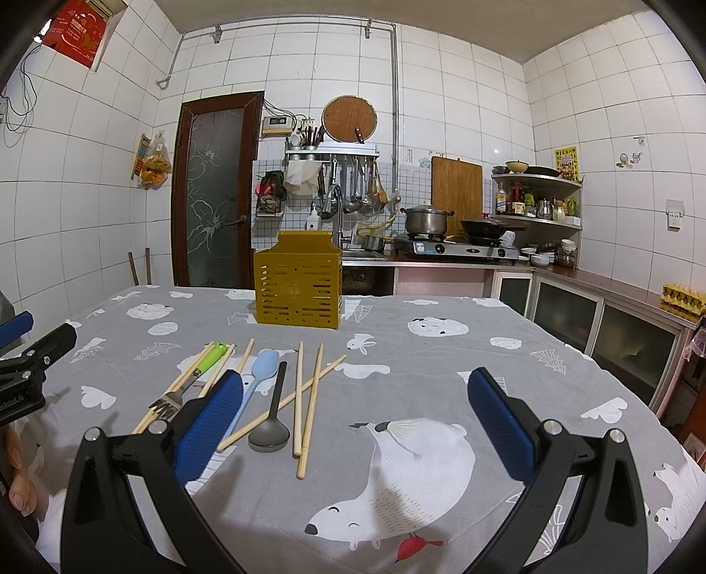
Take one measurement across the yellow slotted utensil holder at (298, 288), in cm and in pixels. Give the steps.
Actual size ≈ 15.7 cm
Edges: (253, 280), (342, 280)
Apparent size = 342 − 253 = 89 px
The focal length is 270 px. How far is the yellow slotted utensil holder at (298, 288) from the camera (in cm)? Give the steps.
Distance from the camera = focal length × actual size ÷ apparent size = 270 × 15.7 ÷ 89 = 47.6 cm
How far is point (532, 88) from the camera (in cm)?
156.4
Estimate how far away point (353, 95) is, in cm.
151.9
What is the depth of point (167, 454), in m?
0.054
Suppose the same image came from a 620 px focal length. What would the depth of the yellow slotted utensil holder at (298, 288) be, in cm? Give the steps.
Distance from the camera = focal length × actual size ÷ apparent size = 620 × 15.7 ÷ 89 = 109.4 cm
